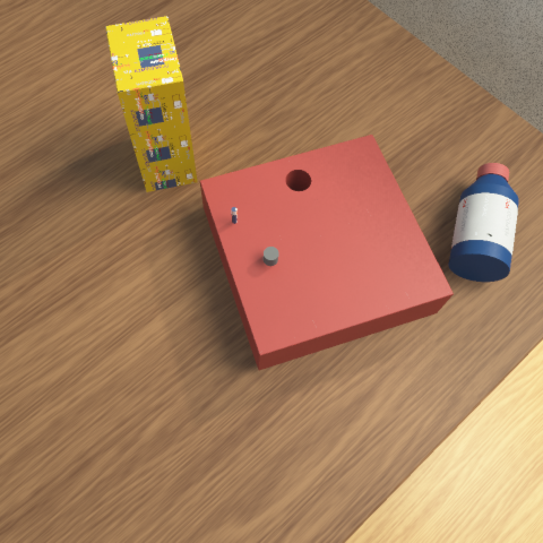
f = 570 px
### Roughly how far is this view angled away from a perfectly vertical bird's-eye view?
24 degrees

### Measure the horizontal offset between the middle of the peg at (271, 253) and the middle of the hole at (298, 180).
8.8 centimeters

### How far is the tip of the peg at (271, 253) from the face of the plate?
1.2 centimeters

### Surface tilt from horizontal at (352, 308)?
0 degrees

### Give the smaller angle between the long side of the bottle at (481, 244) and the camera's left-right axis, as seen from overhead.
74 degrees

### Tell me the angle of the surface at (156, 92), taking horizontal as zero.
90 degrees

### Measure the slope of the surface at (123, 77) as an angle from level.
0 degrees

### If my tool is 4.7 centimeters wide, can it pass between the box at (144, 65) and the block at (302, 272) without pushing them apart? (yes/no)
No

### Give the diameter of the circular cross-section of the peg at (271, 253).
1.4 centimeters

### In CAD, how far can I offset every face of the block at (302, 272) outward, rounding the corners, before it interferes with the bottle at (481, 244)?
2.3 centimeters

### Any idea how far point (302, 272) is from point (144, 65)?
22.1 centimeters

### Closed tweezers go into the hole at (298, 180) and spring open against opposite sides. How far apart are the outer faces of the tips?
2.5 centimeters

